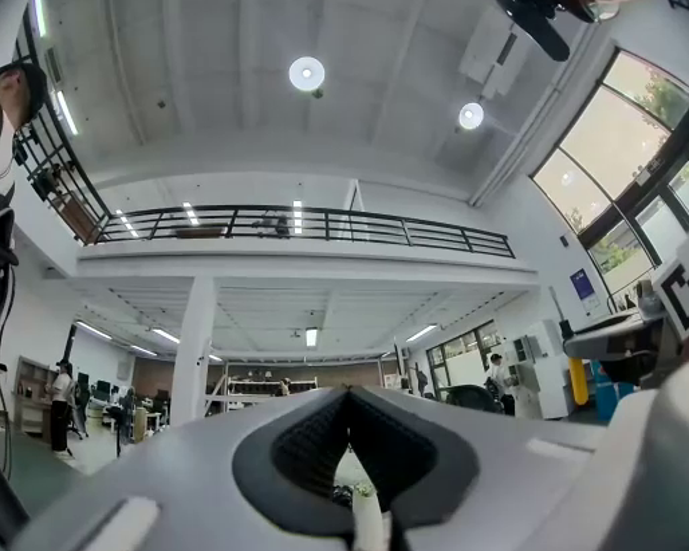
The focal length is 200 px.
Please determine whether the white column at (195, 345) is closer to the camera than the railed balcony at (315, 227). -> Yes.
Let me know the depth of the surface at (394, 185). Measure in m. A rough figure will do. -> 4.2 meters.
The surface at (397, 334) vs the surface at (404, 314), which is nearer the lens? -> The surface at (404, 314).
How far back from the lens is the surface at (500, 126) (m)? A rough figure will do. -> 3.1 meters.
